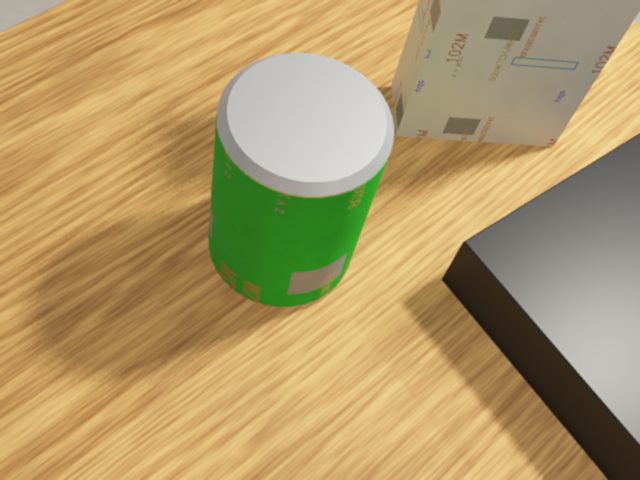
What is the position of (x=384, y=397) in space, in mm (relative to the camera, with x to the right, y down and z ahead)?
(31, 76, 417)

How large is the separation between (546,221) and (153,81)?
0.754 feet

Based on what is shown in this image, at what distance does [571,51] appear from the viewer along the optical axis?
438 mm

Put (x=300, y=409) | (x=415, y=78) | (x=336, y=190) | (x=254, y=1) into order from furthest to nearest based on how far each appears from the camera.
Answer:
(x=254, y=1) → (x=415, y=78) → (x=300, y=409) → (x=336, y=190)

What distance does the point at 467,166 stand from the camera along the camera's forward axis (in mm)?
493

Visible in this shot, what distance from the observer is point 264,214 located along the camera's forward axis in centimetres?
35.8

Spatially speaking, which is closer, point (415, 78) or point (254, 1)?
point (415, 78)

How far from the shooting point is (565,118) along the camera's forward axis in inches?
19.11

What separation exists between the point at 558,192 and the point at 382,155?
0.130 meters

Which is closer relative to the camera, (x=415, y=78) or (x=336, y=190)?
(x=336, y=190)

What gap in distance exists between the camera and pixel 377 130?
0.357 m

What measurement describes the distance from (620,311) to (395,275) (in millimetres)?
112

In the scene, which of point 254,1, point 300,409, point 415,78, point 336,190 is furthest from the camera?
point 254,1

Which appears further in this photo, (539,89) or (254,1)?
(254,1)

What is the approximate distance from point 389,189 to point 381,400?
12.2 centimetres

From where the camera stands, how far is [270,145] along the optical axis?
345 millimetres

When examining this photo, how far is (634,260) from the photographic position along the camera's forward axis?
427 millimetres

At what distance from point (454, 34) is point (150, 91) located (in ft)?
0.569

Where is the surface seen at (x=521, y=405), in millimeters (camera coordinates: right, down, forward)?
(99, 81, 425)

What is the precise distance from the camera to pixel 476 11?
1.350 ft

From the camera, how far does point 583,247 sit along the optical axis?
426mm

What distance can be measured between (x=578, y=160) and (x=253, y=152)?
0.242 meters

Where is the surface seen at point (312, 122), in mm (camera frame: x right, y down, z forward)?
(-3, -48, 354)
